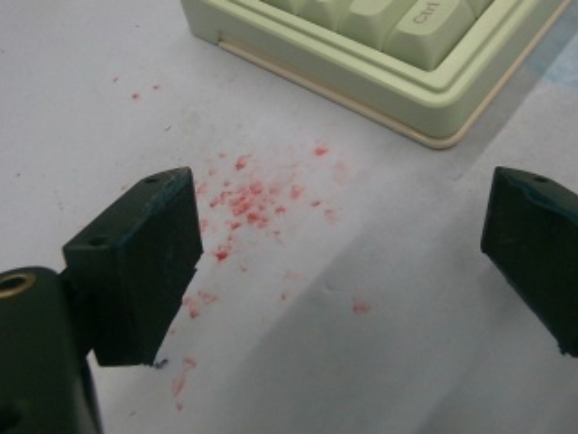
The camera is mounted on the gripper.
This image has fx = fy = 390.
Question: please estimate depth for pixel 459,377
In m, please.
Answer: I'd say 0.094 metres.

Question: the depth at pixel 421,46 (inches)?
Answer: Looks like 4.3 inches.

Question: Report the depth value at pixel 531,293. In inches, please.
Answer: Roughly 3.2 inches from the viewpoint.

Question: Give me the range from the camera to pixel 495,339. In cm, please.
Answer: About 9.4 centimetres from the camera.

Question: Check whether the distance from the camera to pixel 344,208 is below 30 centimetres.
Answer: yes

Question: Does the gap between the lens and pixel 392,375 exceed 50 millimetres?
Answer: yes

